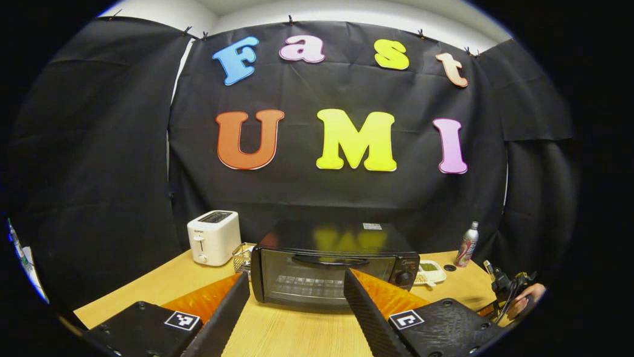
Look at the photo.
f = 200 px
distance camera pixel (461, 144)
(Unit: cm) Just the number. 71.3
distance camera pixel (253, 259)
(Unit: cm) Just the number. 32.0
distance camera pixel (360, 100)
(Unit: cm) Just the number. 76.6
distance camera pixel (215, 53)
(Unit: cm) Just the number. 74.2
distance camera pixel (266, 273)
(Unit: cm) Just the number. 32.5
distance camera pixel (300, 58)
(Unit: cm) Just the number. 76.4
